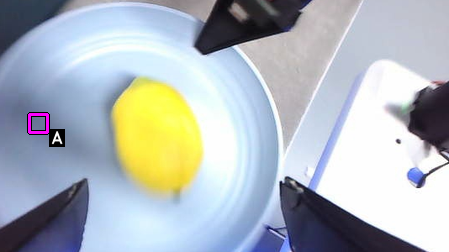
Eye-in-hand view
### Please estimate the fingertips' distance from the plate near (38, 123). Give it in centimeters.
Around 19.5 centimeters.

